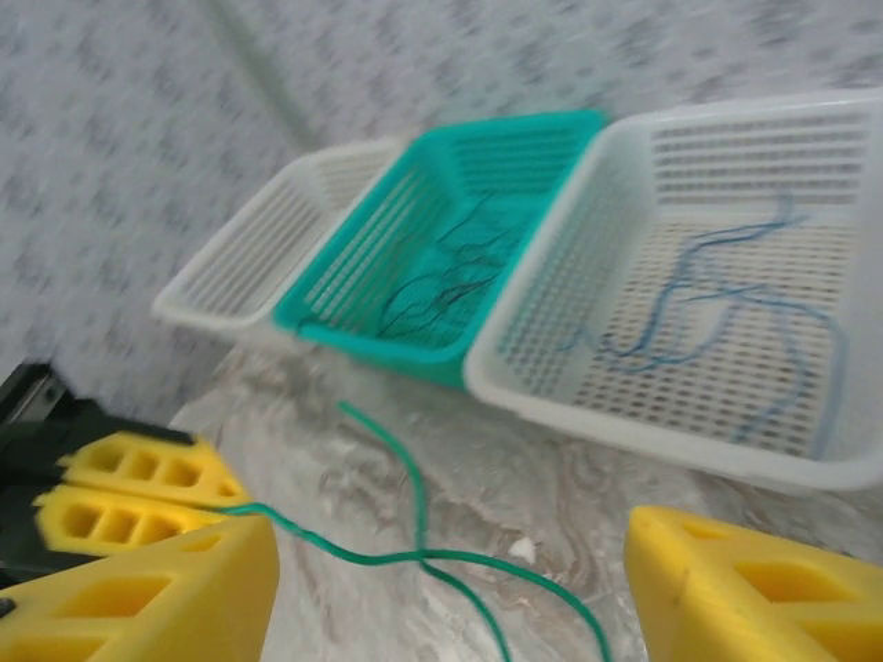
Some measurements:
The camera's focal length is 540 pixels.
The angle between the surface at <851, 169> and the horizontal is 75 deg.
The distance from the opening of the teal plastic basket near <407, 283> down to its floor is 10.1 centimetres.
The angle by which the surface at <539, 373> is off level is 75 deg.
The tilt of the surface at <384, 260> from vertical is 11 deg.
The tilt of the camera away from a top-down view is 49 deg.
